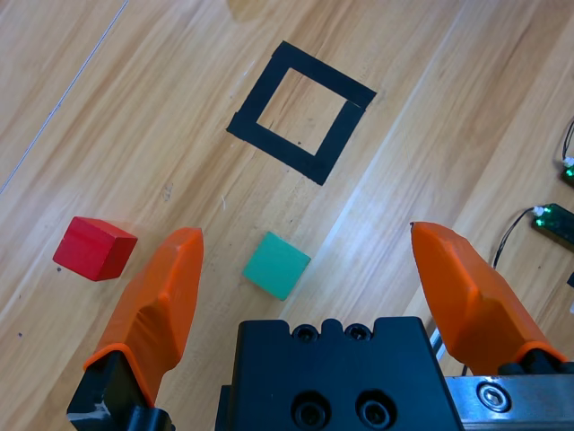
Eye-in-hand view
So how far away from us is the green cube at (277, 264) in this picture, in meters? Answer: About 0.274 m.
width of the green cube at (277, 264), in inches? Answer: Somewhere near 1.6 in.
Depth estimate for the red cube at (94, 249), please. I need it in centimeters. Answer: Close to 27.9 cm.
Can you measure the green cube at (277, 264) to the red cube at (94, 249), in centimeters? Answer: Estimated: 14.6 cm.
